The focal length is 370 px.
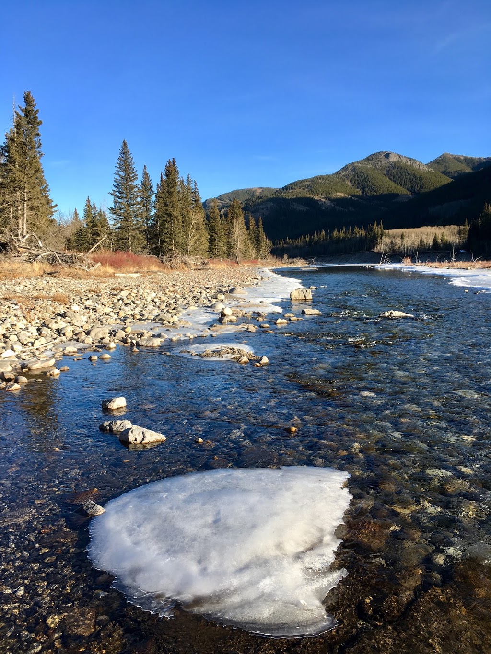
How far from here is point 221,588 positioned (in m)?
2.37

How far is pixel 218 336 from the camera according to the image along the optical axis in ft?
34.0

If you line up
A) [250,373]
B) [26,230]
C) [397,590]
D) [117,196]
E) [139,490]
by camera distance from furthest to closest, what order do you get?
[117,196]
[26,230]
[250,373]
[139,490]
[397,590]

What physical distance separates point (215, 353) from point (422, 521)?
6055 mm

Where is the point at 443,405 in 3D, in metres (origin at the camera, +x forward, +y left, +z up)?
(5.36, -2.85, -1.13)

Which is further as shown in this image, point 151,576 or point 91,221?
point 91,221

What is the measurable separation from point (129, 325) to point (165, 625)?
958 cm

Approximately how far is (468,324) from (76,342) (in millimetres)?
11447

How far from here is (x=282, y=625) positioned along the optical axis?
6.98ft

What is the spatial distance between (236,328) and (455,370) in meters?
6.15

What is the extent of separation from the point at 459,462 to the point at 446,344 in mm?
5863

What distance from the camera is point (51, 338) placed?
30.7ft

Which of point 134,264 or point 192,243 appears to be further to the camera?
point 192,243

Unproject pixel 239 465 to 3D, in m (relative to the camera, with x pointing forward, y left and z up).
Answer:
(3.99, 0.06, -1.49)

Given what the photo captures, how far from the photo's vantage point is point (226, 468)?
3.92m

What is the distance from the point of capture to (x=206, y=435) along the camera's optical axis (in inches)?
186

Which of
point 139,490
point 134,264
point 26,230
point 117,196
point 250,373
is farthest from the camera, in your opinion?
point 117,196

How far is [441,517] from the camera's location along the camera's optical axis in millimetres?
3080

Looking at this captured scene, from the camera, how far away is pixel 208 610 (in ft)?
7.34

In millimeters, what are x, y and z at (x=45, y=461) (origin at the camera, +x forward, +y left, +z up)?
(4109, 2208, -1485)

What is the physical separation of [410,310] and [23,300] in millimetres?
14628

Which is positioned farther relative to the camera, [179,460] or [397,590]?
[179,460]

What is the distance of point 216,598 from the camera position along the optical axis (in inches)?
90.8
